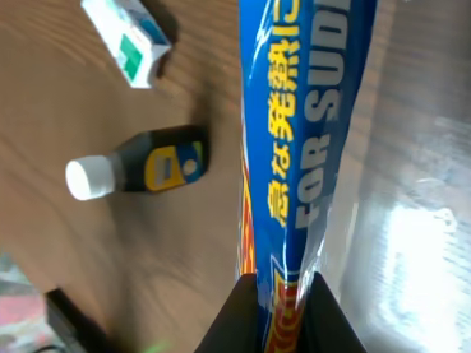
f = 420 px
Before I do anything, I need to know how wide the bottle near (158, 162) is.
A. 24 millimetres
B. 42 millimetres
B
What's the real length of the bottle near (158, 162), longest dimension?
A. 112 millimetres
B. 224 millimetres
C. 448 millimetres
A
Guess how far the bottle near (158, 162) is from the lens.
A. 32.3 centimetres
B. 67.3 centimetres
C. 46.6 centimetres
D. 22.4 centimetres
A
